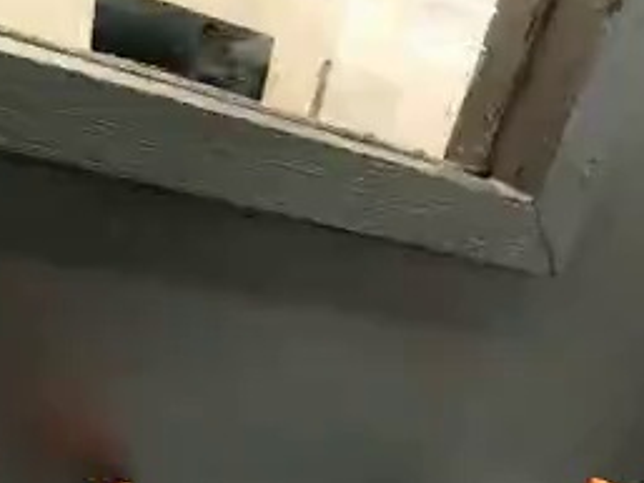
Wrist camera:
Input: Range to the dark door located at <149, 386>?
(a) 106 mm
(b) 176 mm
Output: b
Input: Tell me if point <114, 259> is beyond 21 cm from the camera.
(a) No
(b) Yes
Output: a
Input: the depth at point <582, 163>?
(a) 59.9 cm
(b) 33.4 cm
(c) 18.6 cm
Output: c
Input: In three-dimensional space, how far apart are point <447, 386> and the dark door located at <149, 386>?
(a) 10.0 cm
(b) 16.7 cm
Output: a
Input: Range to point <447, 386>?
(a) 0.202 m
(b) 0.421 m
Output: a
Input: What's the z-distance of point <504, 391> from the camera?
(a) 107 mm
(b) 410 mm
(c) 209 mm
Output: c
